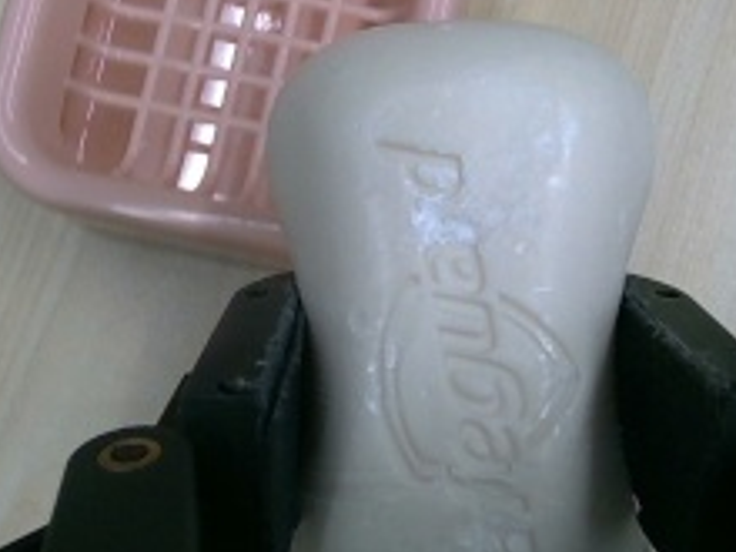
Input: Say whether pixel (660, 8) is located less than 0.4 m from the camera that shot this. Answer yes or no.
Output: Yes.
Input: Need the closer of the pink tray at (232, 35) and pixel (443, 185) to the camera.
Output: Pixel (443, 185) is the nearer one.
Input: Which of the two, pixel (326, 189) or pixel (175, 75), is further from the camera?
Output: My answer is pixel (175, 75).
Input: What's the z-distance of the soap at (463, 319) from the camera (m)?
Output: Around 0.072 m.
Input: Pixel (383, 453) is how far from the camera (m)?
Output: It's about 0.071 m away.
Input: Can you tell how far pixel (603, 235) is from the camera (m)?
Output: It's roughly 0.077 m from the lens.
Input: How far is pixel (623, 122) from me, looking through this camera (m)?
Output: 0.078 m.
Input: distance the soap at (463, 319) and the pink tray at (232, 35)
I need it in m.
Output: Straight line: 0.110 m.
